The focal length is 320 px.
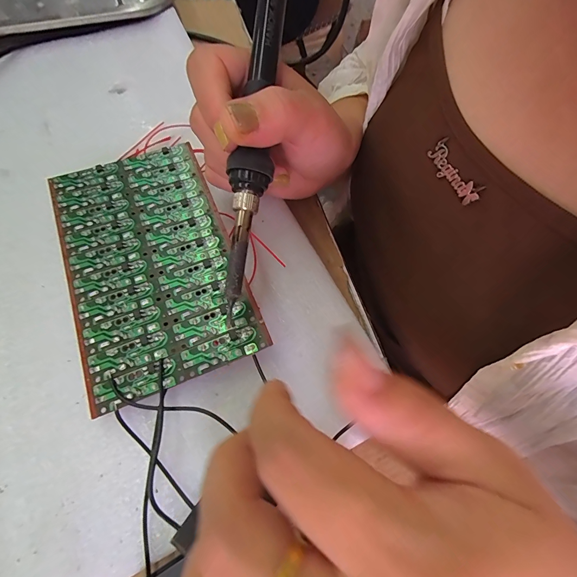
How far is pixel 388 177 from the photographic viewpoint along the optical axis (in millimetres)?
234

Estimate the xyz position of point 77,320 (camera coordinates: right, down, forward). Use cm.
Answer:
(-11.5, 1.8, 17.6)

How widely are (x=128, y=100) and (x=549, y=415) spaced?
1.199 ft

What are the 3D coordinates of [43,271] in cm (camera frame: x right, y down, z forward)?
(-15.1, -1.0, 19.8)

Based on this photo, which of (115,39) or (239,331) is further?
(115,39)

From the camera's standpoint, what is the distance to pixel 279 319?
197 millimetres

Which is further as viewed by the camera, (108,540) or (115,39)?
(115,39)

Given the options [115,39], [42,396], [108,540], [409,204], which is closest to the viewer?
[108,540]

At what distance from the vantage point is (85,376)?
16.5 cm

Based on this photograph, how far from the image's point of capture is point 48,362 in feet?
0.58

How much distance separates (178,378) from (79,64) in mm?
295

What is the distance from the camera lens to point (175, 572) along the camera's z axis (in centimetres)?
13.5

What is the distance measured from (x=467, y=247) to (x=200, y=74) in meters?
0.16

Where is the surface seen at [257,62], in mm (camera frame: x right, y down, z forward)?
(-15, -110, 156)

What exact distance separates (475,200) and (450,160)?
0.03 m

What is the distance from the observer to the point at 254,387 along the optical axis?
0.18 m

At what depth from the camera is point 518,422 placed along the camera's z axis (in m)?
0.18

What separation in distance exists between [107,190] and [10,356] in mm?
112

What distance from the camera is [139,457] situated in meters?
0.16

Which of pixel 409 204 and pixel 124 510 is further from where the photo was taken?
pixel 409 204

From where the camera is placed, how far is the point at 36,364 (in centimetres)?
17.5

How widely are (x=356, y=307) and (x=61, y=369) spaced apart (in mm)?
176

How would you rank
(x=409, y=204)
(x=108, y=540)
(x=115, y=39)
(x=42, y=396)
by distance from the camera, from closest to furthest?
(x=108, y=540) < (x=42, y=396) < (x=409, y=204) < (x=115, y=39)
